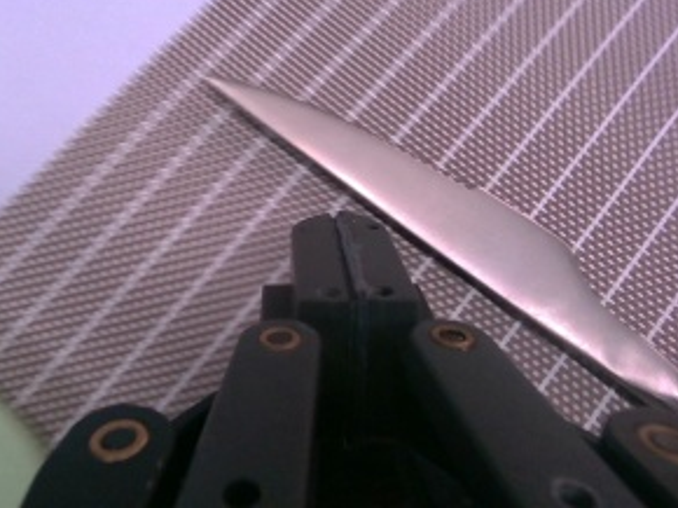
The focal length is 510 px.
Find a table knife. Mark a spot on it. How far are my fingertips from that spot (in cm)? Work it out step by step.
Where the fingertips would meet: pixel (326, 256), depth ≈ 11.2 cm
Table knife: pixel (447, 209), depth ≈ 12.2 cm
Ahead = object depth − fingertip depth = 12.2 − 11.2 = 1.0 cm
Right of the fingertips ≈ 3.0 cm
Down from the fingertips ≈ -1.1 cm
Total distance = √(ahead² + right² + down²) = √(1.0² + 3.0² + (-1.1)²) = 3.3 cm
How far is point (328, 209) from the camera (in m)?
0.124
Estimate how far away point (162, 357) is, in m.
0.117
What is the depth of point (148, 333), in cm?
11.8
